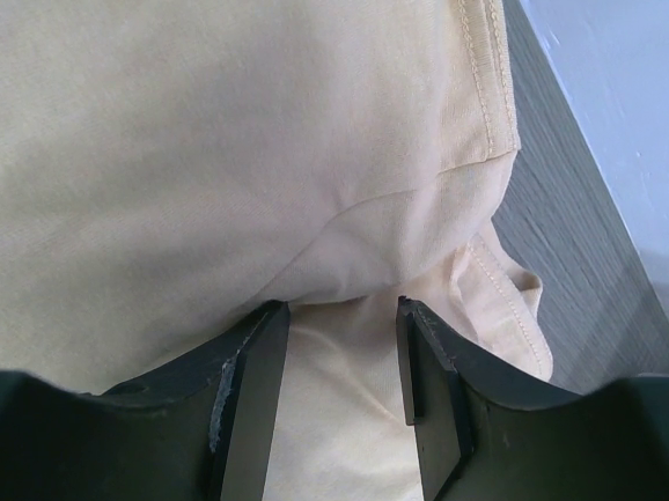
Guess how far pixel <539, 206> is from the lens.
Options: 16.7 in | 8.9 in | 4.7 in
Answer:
8.9 in
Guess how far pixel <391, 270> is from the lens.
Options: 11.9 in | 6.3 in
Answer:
6.3 in
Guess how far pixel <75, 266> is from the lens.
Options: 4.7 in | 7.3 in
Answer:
4.7 in
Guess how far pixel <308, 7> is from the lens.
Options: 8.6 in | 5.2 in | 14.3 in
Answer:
5.2 in
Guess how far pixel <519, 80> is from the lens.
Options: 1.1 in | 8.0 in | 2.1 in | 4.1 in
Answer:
8.0 in
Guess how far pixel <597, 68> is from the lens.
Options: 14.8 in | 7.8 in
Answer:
7.8 in
